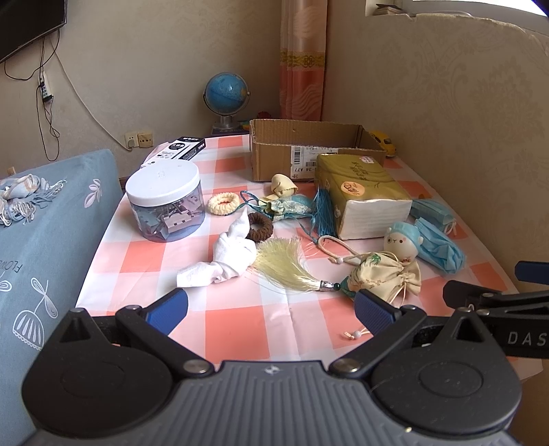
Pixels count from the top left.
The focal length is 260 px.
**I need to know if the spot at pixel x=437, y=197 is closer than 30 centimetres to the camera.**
no

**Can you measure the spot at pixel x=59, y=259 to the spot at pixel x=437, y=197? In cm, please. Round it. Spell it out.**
eighty-nine centimetres

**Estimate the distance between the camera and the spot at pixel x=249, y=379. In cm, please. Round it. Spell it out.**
six centimetres

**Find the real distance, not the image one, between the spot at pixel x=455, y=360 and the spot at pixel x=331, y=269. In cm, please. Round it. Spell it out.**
twenty-three centimetres

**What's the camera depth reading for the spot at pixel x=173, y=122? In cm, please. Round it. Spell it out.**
one hundred twenty-five centimetres

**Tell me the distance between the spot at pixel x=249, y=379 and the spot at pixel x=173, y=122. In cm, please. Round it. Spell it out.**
one hundred forty-six centimetres

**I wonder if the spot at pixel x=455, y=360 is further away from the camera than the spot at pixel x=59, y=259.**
no

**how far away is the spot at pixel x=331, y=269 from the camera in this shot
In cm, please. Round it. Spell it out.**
twenty-eight centimetres

